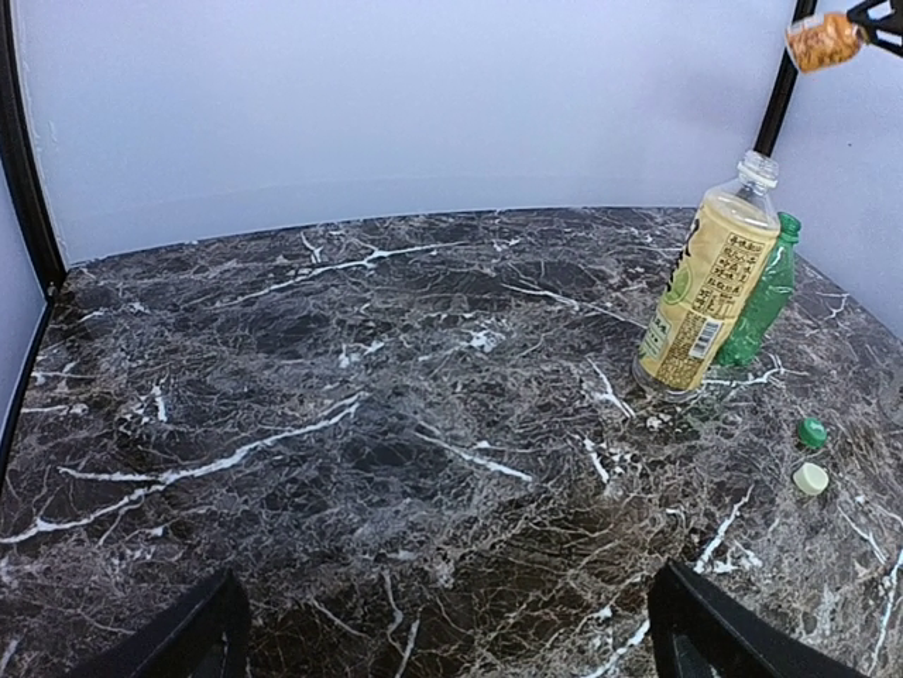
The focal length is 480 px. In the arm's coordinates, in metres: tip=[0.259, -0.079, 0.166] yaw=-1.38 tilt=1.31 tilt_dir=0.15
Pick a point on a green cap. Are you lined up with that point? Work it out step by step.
Green cap: pixel (810, 430)
Going straight down, the gripper lands: below the image
Offset right in the image ≈ 0.357 m
Offset up in the image ≈ 0.183 m
Image right, in the arm's axes = (cos(yaw), sin(yaw)) = (cos(-1.38), sin(-1.38)) = (0.190, -0.982)
Image up, in the arm's axes = (-sin(yaw), cos(yaw)) = (0.982, 0.190)
Move = offset right × image right + offset up × image up = 0.357 × (0.190, -0.982) + 0.183 × (0.982, 0.190) = (0.248, -0.316) m
Target = tip + move = (0.259, -0.079) + (0.248, -0.316) = (0.507, -0.395) m
Distance to move = √(0.248² + (-0.316)²) = 0.402 m
Lined up (within 0.02 m)? 0.402 ≥ 0.02, so no
